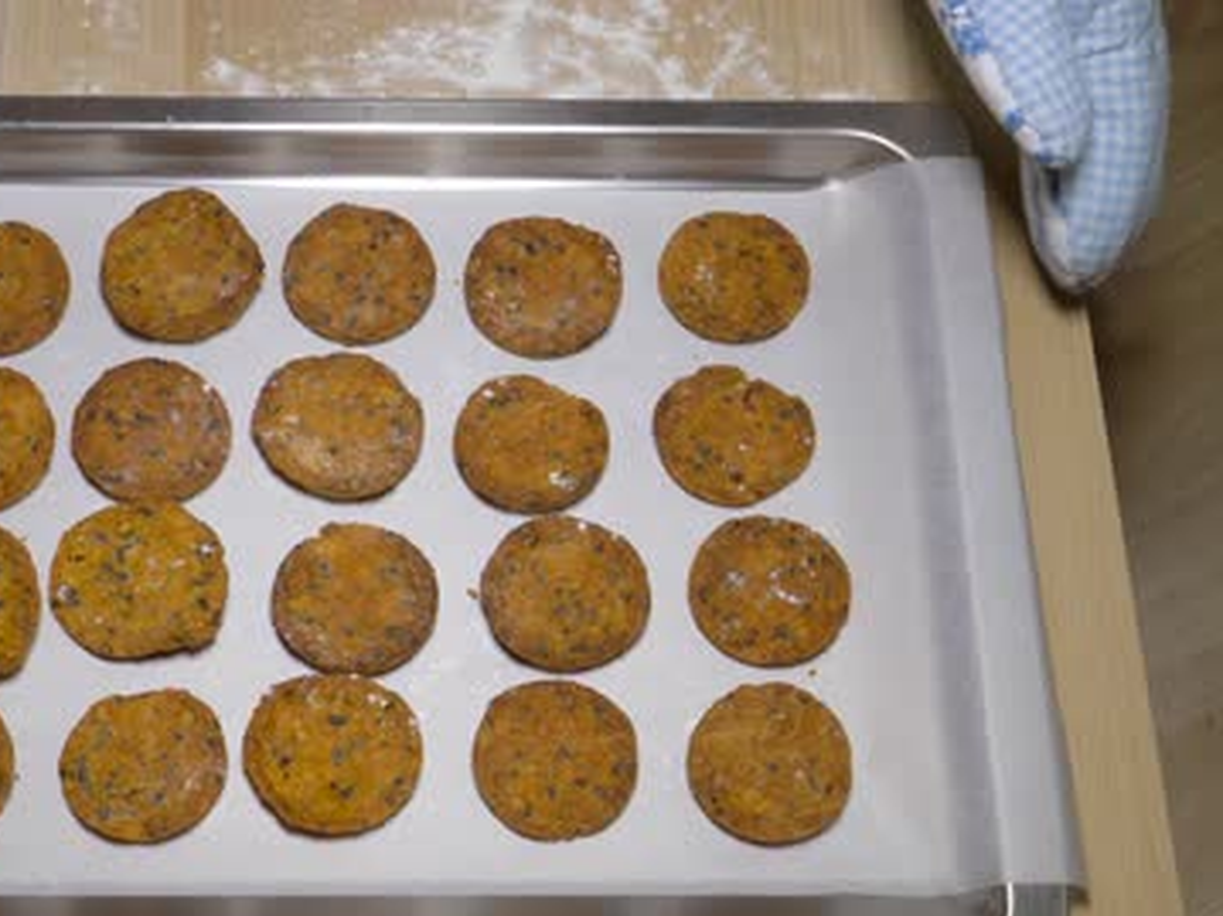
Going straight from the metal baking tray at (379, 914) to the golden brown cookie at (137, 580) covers 0.14 meters.
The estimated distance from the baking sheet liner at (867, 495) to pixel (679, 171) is 0.13 meters.
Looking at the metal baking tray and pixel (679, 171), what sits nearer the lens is the metal baking tray.
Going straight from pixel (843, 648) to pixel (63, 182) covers 0.31 meters.
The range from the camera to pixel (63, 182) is 0.82 meters.
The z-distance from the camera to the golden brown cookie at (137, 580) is 0.76 meters.
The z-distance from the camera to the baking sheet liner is 0.79 meters.
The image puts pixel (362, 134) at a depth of 0.81 meters.
